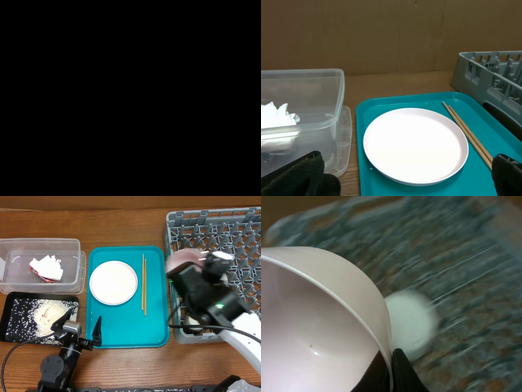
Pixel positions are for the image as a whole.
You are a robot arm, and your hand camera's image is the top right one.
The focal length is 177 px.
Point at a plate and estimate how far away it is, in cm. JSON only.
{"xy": [415, 144], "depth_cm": 33.0}
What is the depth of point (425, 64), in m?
0.647
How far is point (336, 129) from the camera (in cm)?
23.4
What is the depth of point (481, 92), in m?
0.451
